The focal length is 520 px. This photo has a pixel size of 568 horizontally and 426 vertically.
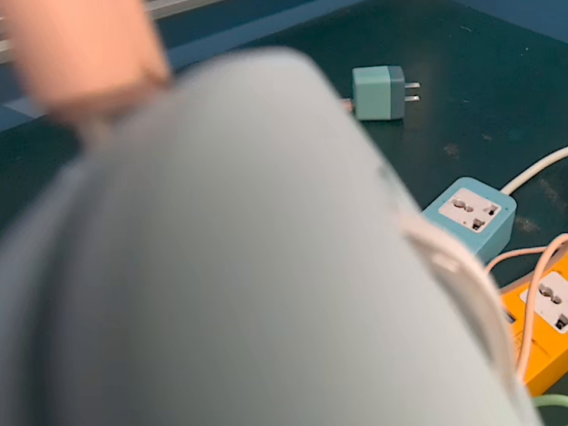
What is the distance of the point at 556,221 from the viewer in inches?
13.52

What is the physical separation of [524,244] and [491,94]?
19.5cm

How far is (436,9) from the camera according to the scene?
61.3 centimetres

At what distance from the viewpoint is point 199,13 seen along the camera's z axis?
0.549 m

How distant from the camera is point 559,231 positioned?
1.103 feet

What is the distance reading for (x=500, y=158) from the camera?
1.311ft

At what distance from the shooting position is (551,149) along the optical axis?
40.3cm

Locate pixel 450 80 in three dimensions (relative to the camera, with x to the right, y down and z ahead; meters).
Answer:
(0.166, -0.124, 0.494)

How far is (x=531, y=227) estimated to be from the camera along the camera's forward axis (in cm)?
34.1

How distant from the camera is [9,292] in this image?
0.063 m

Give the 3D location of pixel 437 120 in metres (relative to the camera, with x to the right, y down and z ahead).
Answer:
(0.138, -0.077, 0.447)

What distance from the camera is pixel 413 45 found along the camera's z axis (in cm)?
55.0

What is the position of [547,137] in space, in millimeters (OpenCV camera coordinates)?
(234, -63, 418)
